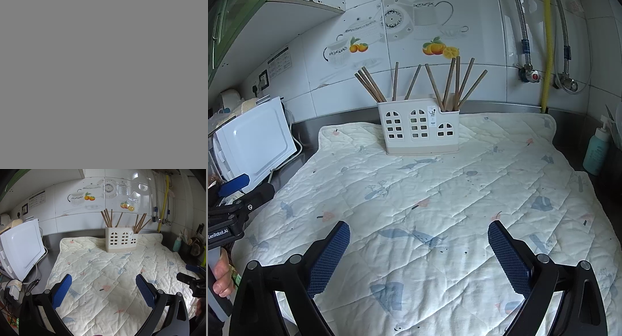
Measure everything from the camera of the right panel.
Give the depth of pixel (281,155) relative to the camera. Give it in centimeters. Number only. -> 51.9
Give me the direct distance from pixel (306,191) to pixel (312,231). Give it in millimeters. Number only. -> 140
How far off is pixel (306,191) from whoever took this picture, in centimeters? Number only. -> 36.1
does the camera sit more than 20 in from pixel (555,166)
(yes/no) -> no
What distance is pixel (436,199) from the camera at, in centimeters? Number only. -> 29.8
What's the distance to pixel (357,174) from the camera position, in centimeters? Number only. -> 39.8
